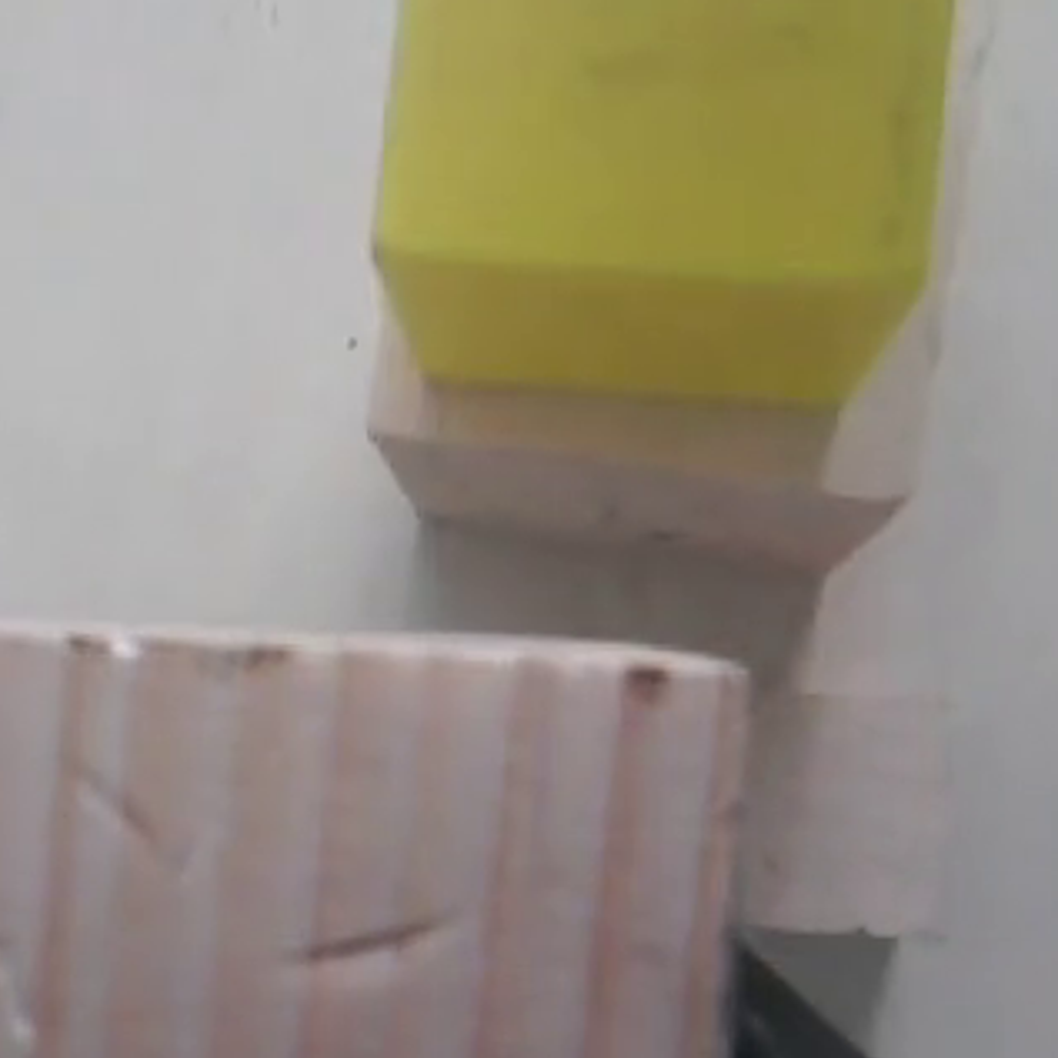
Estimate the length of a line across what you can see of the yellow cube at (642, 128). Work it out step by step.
Real size ≈ 5.7 cm
Endpoints: (389, 112), (935, 148)
Apparent size = √((935 − 389)² + (148 − 112)²) = 547 px
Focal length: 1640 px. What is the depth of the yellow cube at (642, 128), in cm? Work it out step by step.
Distance = focal length × real size / apparent size = 1640 × 5.7 / 547 = 17.1 cm
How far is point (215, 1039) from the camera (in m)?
0.086
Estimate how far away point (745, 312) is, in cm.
18.8
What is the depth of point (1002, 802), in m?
0.295
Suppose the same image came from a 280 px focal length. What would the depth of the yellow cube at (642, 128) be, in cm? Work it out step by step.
Distance = focal length × real size / apparent size = 280 × 5.7 / 547 = 2.9 cm
